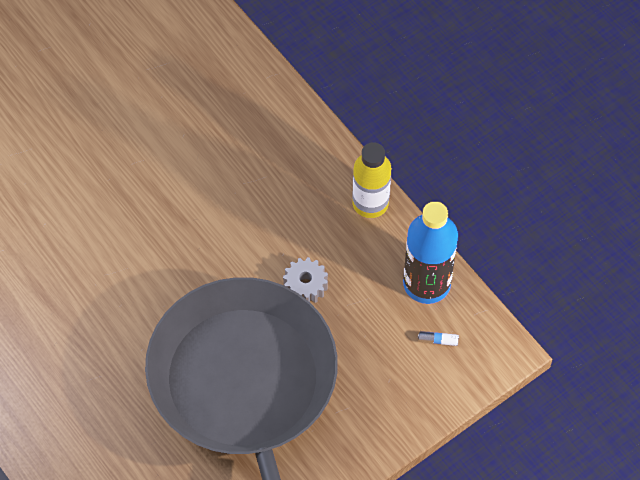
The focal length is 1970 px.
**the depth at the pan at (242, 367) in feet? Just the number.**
8.2

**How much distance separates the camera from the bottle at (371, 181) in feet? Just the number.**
8.2

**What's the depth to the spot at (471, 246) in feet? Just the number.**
11.9

